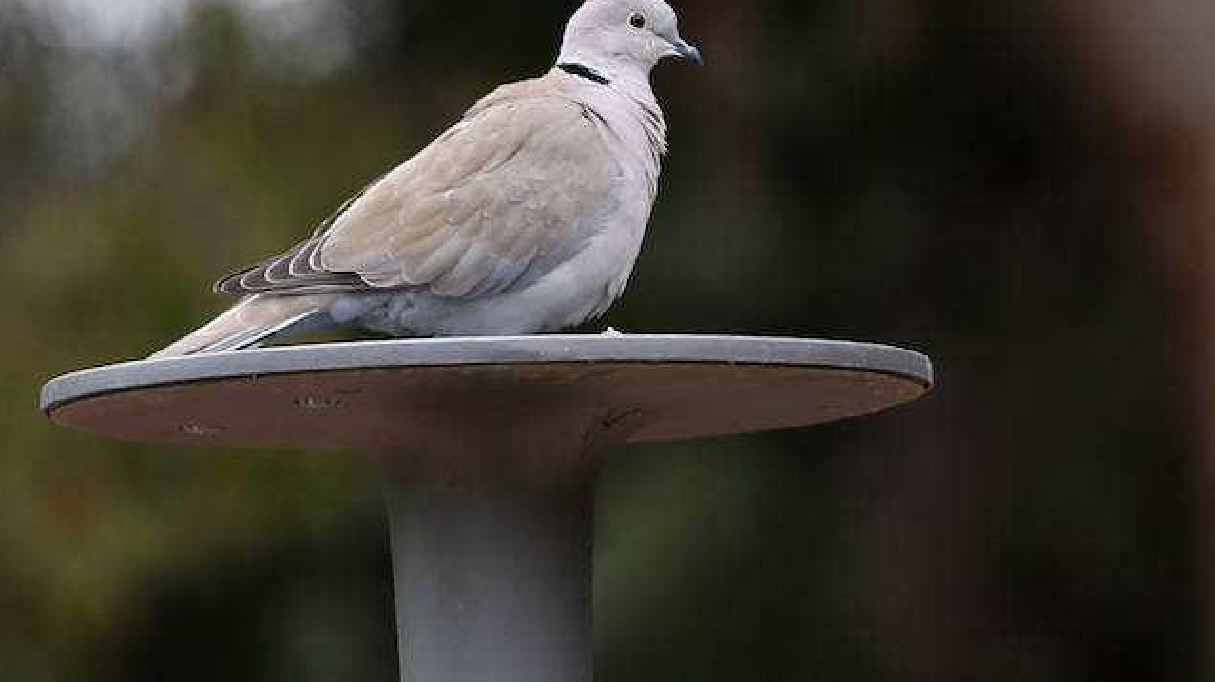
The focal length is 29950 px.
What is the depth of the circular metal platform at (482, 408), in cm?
1280.4
